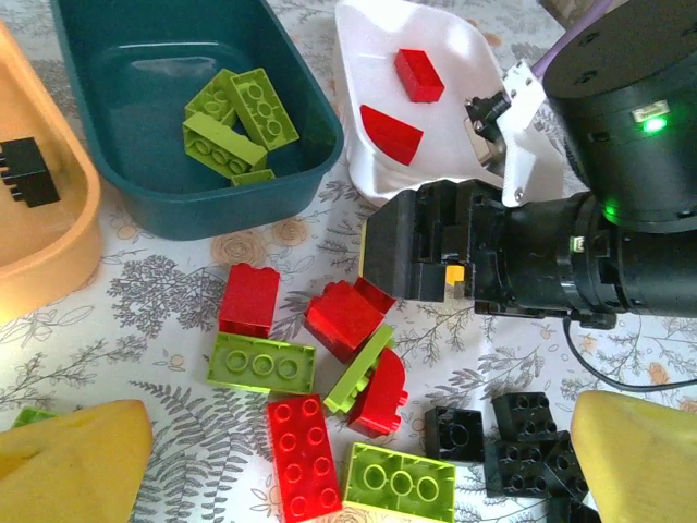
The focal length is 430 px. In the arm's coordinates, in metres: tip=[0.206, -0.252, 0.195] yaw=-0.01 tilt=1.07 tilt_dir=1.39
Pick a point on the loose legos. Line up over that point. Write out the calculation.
Loose legos: at (296, 458)
Going straight down, the gripper lands at: (270, 496)
Error right in the image ~ 0.011 m
Error up in the image ~ 0.017 m
Image right, in the arm's axes = (cos(yaw), sin(yaw)) = (cos(-0.01), sin(-0.01)) = (1.000, -0.010)
Image up, in the arm's axes = (-sin(yaw), cos(yaw)) = (0.010, 1.000)
Move = error right * image right + error up * image up = 0.011 * (1.000, -0.010) + 0.017 * (0.010, 1.000) = (0.011, 0.017) m
New position = tip + move = (0.206, -0.252) + (0.011, 0.017) = (0.217, -0.235) m
Distance to move = sqrt(0.011**2 + 0.017**2) = 0.02025 m
Lined up before the move (within 0.02 m)? 0.02025 >= 0.02, so no
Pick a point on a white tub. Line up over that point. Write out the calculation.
White tub: at (365, 67)
Going straight down, the gripper lands at: (270, 496)
Error right in the image ~ 0.060 m
Error up in the image ~ 0.412 m
Image right, in the arm's axes = (cos(yaw), sin(yaw)) = (cos(-0.01), sin(-0.01)) = (1.000, -0.010)
Image up, in the arm's axes = (-sin(yaw), cos(yaw)) = (0.010, 1.000)
Move = error right * image right + error up * image up = 0.060 * (1.000, -0.010) + 0.412 * (0.010, 1.000) = (0.064, 0.411) m
New position = tip + move = (0.206, -0.252) + (0.064, 0.411) = (0.270, 0.159) m
Distance to move = sqrt(0.064**2 + 0.411**2) = 0.416 m
Lined up before the move (within 0.02 m)? 0.416 >= 0.02, so no
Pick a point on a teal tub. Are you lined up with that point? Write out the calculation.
Teal tub: at (120, 87)
Going straight down, the gripper lands at: (270, 496)
Error right in the image ~ -0.159 m
Error up in the image ~ 0.302 m
Image right, in the arm's axes = (cos(yaw), sin(yaw)) = (cos(-0.01), sin(-0.01)) = (1.000, -0.010)
Image up, in the arm's axes = (-sin(yaw), cos(yaw)) = (0.010, 1.000)
Move = error right * image right + error up * image up = -0.159 * (1.000, -0.010) + 0.302 * (0.010, 1.000) = (-0.156, 0.304) m
New position = tip + move = (0.206, -0.252) + (-0.156, 0.304) = (0.050, 0.052) m
Distance to move = sqrt((-0.156)**2 + 0.304**2) = 0.342 m
Lined up (within 0.02 m)? 0.342 >= 0.02, so no
